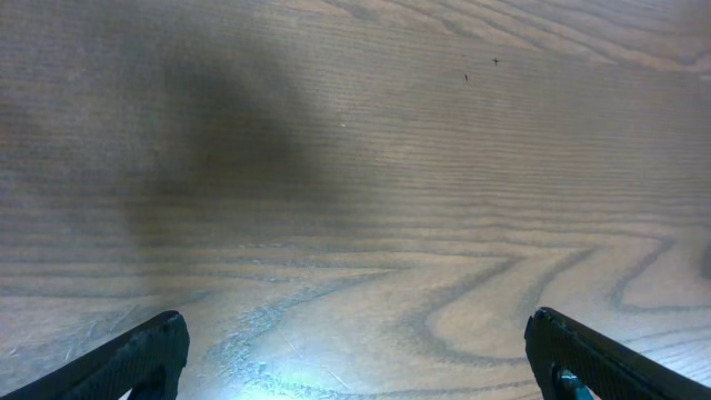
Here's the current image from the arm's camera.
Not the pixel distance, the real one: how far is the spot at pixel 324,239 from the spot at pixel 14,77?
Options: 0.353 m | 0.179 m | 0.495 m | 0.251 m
0.179 m
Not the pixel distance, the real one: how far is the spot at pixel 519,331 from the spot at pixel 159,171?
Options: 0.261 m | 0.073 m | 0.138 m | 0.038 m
0.261 m
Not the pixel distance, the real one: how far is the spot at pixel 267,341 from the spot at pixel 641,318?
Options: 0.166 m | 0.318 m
0.318 m
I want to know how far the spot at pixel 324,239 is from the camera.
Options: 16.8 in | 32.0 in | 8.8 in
8.8 in
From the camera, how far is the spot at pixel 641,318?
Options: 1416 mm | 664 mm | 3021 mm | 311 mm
311 mm
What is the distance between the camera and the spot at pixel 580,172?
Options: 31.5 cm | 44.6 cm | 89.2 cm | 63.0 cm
31.5 cm
